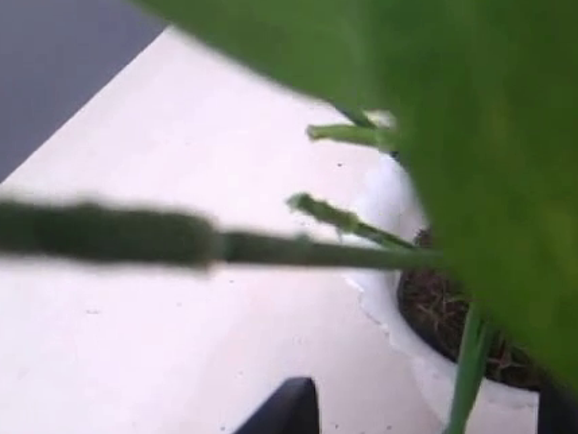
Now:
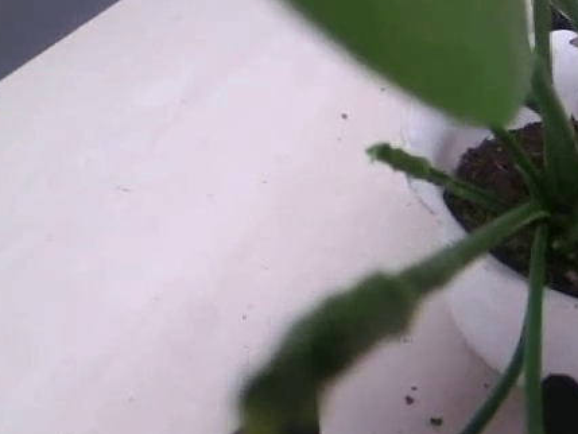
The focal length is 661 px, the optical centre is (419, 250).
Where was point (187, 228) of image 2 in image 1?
[161, 338]
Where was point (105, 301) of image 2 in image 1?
[85, 429]
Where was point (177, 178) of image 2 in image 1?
[147, 287]
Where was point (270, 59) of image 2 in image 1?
[230, 148]
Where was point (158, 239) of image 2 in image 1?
[133, 355]
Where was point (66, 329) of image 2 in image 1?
out of view
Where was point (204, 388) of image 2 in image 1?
out of view
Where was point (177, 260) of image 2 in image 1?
[153, 375]
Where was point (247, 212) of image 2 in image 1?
[219, 312]
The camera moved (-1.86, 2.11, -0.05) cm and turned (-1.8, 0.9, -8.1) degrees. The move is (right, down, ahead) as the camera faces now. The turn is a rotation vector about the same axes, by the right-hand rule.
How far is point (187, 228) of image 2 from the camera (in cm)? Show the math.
In image 1: (161, 338)
Lens distortion: small
Without the rotation = (161, 338) rotated by (1.8, -0.9, 8.1) degrees = (141, 279)
Parallax in y = 279 - 228 = 51 px
Pixels from centre = 279 - 250 = 29 px
Depth = (focal length * move down - pixels from centre * move ahead) / parallax = (661 * 2.11 - 29 * (-0.05)) / 51 = (1394.71 - (-1.45)) / 51 = 1396.16 / 51 = 27.4 cm
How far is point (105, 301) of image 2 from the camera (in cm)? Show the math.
In image 1: (85, 429)
Lens distortion: small
Without the rotation = (85, 429) rotated by (1.8, -0.9, 8.1) degrees = (54, 359)
Parallax in y = 359 - 301 = 58 px
Pixels from centre = 359 - 250 = 109 px
Depth = (focal length * move down - pixels from centre * move ahead) / parallax = (661 * 2.11 - 109 * (-0.05)) / 58 = (1394.71 - (-5.45)) / 58 = 1400.16 / 58 = 24.1 cm
